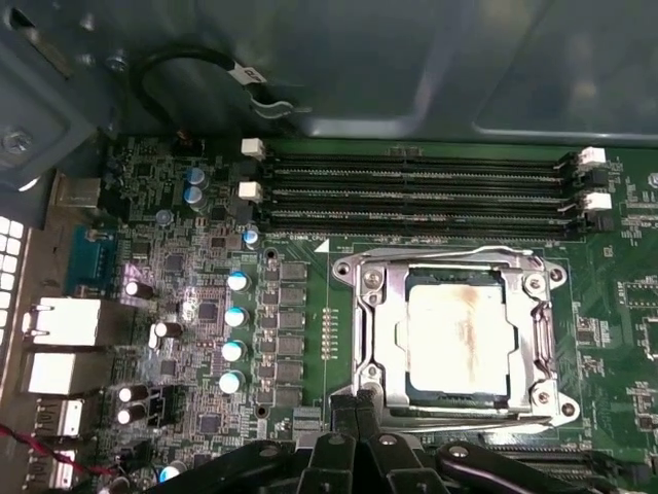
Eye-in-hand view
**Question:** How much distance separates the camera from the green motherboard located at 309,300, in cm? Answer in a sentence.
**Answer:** The green motherboard located at 309,300 is at a depth of 17.7 centimetres.

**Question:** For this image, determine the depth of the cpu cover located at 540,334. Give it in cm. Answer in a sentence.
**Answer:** The estimated depth of the cpu cover located at 540,334 from the camera is 16.8 centimetres.

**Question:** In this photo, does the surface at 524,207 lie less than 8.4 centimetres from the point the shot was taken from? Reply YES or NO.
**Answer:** NO

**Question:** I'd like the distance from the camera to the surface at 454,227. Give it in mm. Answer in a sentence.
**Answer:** The estimated depth of the surface at 454,227 from the camera is 182 millimetres.

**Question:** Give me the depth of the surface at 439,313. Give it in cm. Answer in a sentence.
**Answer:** The surface at 439,313 appears at a camera distance of 16.8 centimetres.

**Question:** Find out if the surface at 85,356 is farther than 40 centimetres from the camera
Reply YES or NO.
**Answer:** NO

